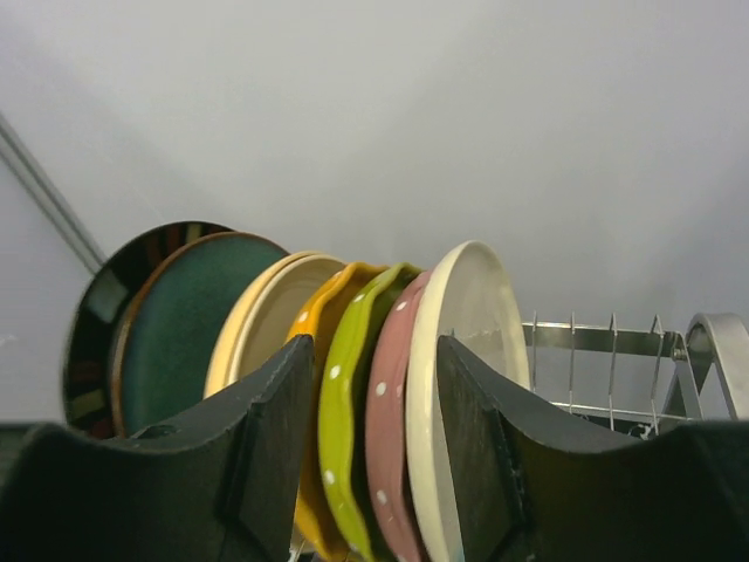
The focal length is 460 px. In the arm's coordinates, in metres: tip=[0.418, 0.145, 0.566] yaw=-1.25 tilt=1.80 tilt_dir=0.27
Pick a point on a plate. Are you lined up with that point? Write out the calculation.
Plate: pixel (469, 305)
Going straight down, the gripper lands at: (414, 476)
Offset right in the image ≈ 0.040 m
Offset up in the image ≈ 0.109 m
Image right, in the arm's axes = (cos(yaw), sin(yaw)) = (cos(-1.25), sin(-1.25)) = (0.315, -0.949)
Image up, in the arm's axes = (-sin(yaw), cos(yaw)) = (0.949, 0.315)
Move = offset right * image right + offset up * image up = 0.040 * (0.315, -0.949) + 0.109 * (0.949, 0.315) = (0.116, -0.004) m
Target = tip + move = (0.418, 0.145) + (0.116, -0.004) = (0.534, 0.141) m
Length of the move = sqrt(0.116^2 + (-0.004)^2) = 0.116 m
Lined up (within 0.02 m)? 0.116 >= 0.02, so no
